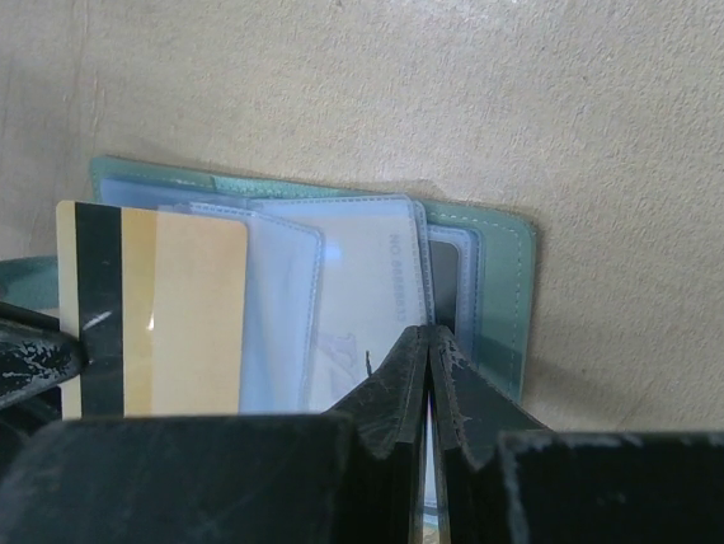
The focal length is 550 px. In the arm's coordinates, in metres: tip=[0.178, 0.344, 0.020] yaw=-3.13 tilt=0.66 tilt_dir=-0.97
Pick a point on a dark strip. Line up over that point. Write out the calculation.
Dark strip: at (445, 275)
Going straight down, the gripper lands at: (448, 326)
Error right in the picture ≈ 0.001 m
Error up in the picture ≈ 0.018 m
Picture right, in the arm's axes = (cos(yaw), sin(yaw)) = (cos(-3.13), sin(-3.13)) = (-1.000, -0.012)
Picture up, in the arm's axes = (-sin(yaw), cos(yaw)) = (0.012, -1.000)
Move = error right × picture right + error up × picture up = 0.001 × (-1.000, -0.012) + 0.018 × (0.012, -1.000) = (-0.001, -0.018) m
New position = tip + move = (0.178, 0.344) + (-0.001, -0.018) = (0.177, 0.326) m
Length of the move = √((-0.001)² + (-0.018)²) = 0.018 m
Lined up before moving (within 0.02 m)? 0.018 < 0.02, so yes
